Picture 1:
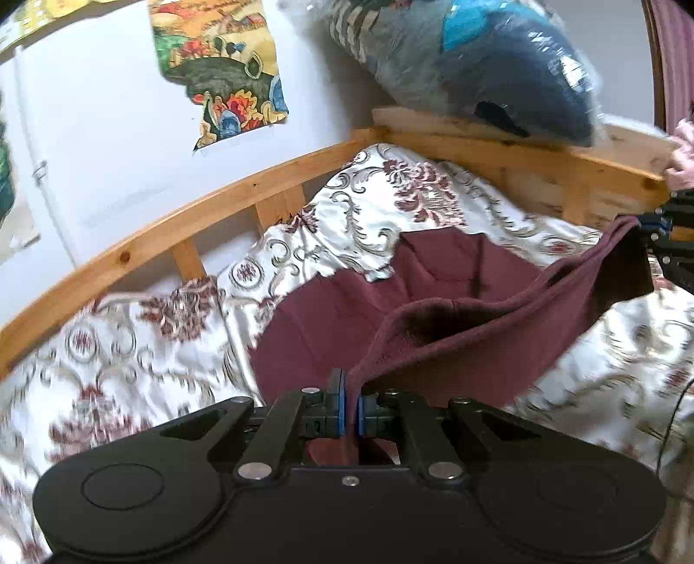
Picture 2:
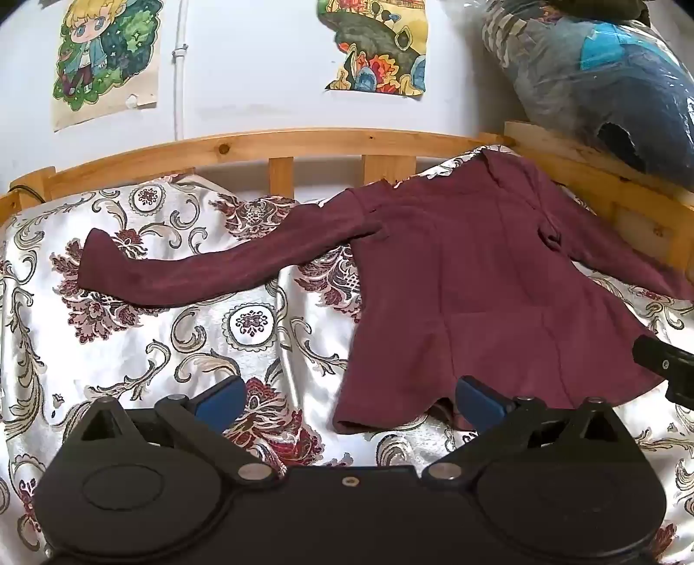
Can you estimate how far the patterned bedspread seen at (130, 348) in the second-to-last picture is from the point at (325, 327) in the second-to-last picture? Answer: About 32.0 cm apart.
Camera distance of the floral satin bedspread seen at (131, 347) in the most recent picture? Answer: That's 28.3 cm.
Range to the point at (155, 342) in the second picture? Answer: The point at (155, 342) in the second picture sits about 30.2 cm away.
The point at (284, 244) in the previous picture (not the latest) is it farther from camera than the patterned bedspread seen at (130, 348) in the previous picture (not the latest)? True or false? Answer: True
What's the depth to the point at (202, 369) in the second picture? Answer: Close to 28.8 cm.
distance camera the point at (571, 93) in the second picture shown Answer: I'd say 39.8 cm.
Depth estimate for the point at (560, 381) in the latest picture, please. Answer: Somewhere near 27.3 cm.
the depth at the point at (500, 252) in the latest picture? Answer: The depth is 43.8 cm.
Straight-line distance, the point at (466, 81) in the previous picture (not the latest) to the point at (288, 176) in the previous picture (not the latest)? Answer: Roughly 40.1 cm.
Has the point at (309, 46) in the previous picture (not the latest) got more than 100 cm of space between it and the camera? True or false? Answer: False
